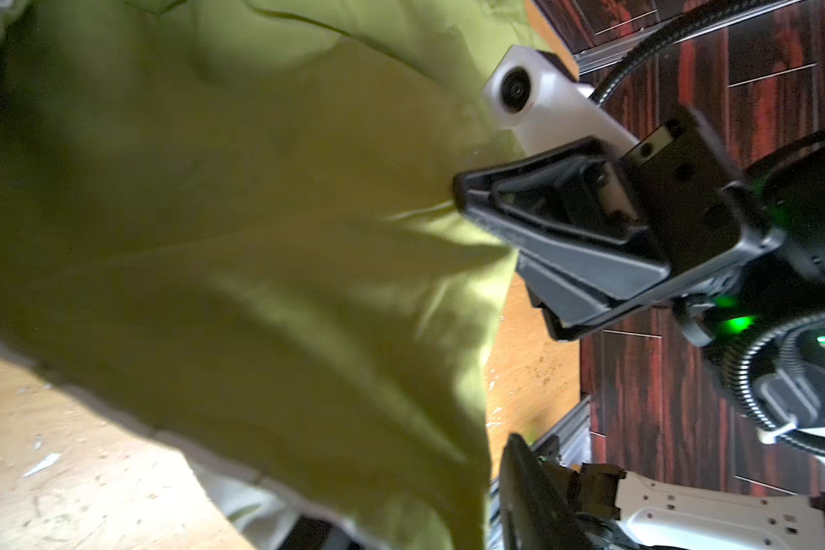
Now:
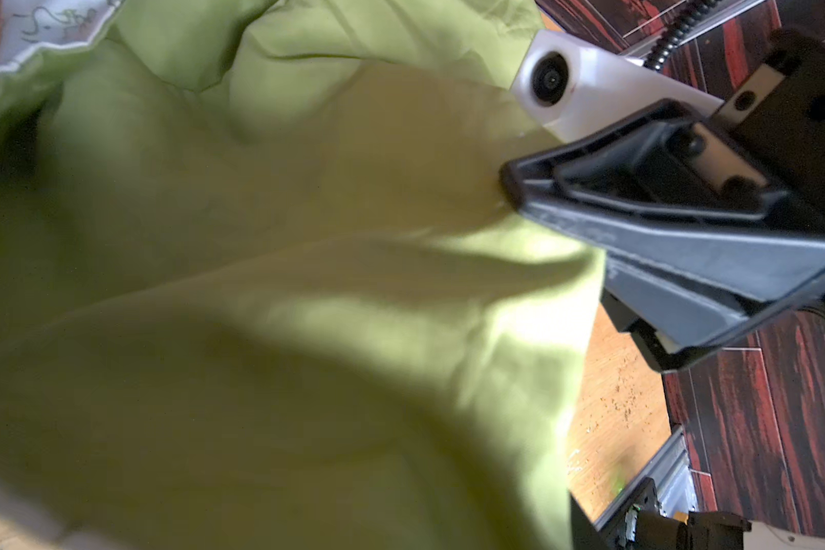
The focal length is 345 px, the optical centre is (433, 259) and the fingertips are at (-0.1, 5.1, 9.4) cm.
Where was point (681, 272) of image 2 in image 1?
[567, 271]
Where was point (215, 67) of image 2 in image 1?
out of view
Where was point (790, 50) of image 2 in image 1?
[681, 120]
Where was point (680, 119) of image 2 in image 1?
[597, 156]
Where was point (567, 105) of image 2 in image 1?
[525, 116]
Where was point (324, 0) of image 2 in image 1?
out of view
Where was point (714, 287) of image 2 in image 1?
[587, 285]
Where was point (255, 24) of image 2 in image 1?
out of view
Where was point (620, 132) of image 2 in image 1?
[550, 159]
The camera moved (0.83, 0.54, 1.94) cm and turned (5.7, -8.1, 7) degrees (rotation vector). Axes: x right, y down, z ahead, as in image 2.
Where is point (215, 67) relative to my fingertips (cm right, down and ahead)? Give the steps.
Same point in image 1: out of view, so can't triangulate
Depth ≈ 21.2 cm
Right of the camera ≈ -13.5 cm
Down from the camera ≈ -11.1 cm
Offset = (right, down, depth) - fingertips = (-13.5, -11.1, 21.2) - (-0.1, 5.1, 9.4) = (-13.4, -16.2, 11.8) cm
If I closed now, would that point be between the fingertips? no
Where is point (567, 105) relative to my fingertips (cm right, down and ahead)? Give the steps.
Same point in image 1: (525, 116)
Lens distortion: small
Corrected for the turn = (525, 116) rotated by (-5.7, 8.1, -7) degrees = (558, 136)
Disparity in y = 136 - 105 = 31 px
Pixels from centre = 136 - 259 = -123 px
Depth = (focal length · move down - pixels from centre · move ahead) / disparity = (345 · 0.54 - (-123) · 1.94) / 31 = (186.3 - (-238.62)) / 31 = 424.92 / 31 = 13.7 cm
Right of the camera ≈ 5.3 cm
Down from the camera ≈ -5.7 cm
Offset = (right, down, depth) - fingertips = (5.3, -5.7, 13.7) - (-0.1, 5.1, 9.4) = (5.4, -10.8, 4.3) cm
If I closed now, would that point be between the fingertips? no
